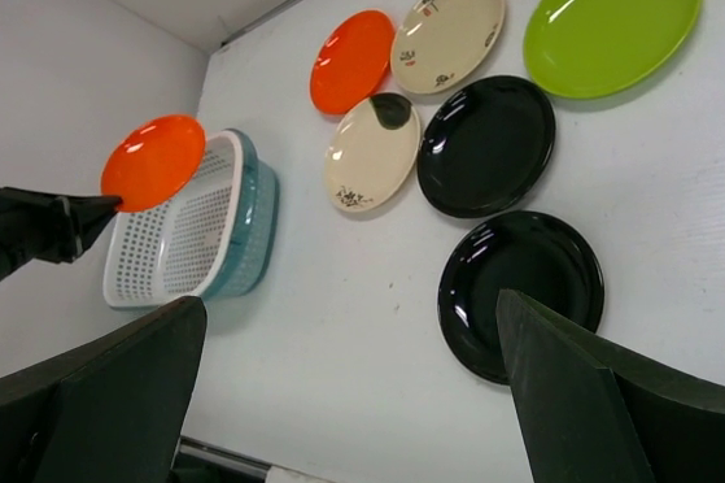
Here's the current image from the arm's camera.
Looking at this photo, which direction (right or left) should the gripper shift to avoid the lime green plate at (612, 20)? left
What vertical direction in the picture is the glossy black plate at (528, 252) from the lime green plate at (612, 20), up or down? down
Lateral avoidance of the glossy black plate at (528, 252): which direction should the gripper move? left
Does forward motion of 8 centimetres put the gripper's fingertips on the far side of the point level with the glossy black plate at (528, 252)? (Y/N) N
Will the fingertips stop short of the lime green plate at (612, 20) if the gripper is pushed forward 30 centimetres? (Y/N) Y
